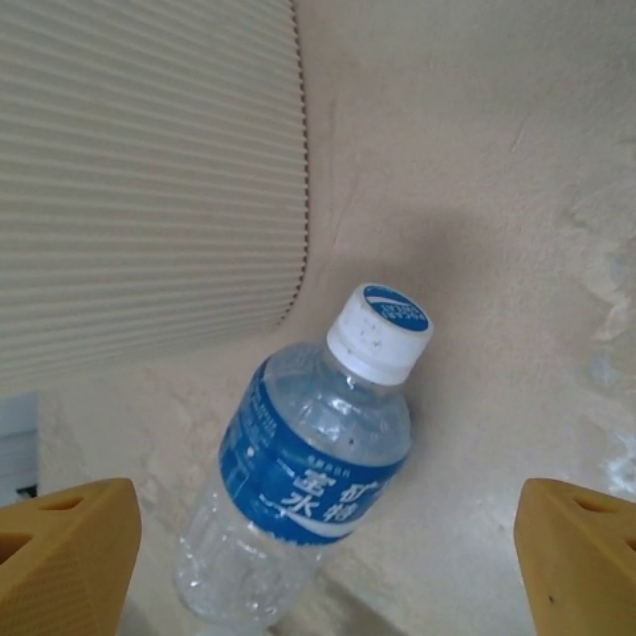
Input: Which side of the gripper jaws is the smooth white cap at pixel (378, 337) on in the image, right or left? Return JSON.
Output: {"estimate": "right"}
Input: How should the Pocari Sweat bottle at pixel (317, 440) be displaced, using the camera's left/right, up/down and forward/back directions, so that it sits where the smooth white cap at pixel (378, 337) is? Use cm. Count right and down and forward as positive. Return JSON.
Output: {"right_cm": 2, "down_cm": -3, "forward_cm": 0}
